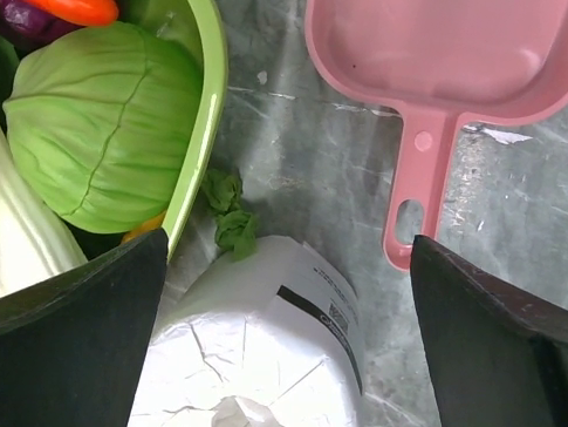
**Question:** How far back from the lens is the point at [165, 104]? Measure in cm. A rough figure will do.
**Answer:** 20 cm

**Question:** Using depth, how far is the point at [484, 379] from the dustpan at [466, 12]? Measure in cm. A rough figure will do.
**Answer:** 21 cm

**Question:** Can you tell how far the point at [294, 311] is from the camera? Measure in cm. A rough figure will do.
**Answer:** 20 cm

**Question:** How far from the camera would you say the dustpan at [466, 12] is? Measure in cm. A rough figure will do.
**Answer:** 23 cm

